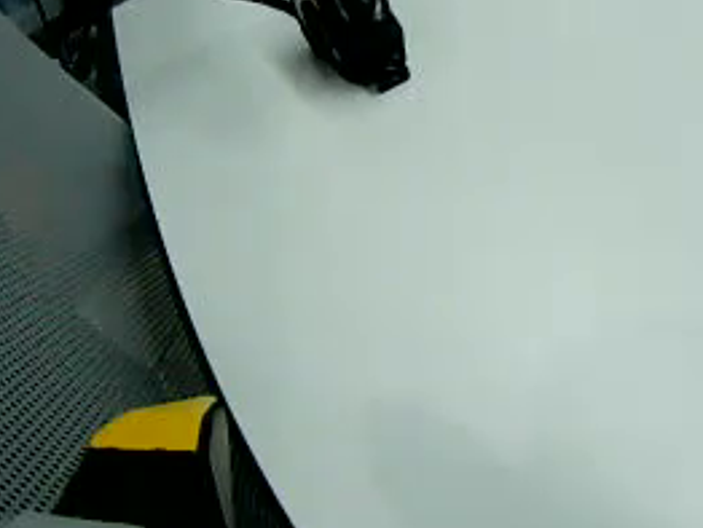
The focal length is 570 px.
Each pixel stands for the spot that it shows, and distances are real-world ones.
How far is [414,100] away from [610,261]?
15.9 centimetres

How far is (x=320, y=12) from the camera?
0.32m

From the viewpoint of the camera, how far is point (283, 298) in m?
0.27

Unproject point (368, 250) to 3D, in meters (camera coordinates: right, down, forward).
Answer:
(0.008, -0.006, 0.269)

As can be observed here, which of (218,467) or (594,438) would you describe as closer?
(218,467)

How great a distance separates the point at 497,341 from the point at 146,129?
295 mm

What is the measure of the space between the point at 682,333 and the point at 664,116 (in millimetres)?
134

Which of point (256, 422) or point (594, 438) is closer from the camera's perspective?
point (594, 438)

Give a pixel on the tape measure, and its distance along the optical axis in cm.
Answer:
(344, 6), 31.0 cm

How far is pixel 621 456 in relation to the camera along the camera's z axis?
0.18 meters

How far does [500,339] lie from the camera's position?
0.22 m

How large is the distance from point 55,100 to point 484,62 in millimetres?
288

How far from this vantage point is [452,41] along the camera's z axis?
0.36 m

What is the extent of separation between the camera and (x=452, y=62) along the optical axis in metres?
0.34

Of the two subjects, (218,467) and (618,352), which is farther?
(618,352)

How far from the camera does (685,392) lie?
0.18 meters

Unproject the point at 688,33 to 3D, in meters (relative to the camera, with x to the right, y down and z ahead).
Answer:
(0.215, -0.147, 0.298)

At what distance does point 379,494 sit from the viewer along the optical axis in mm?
201
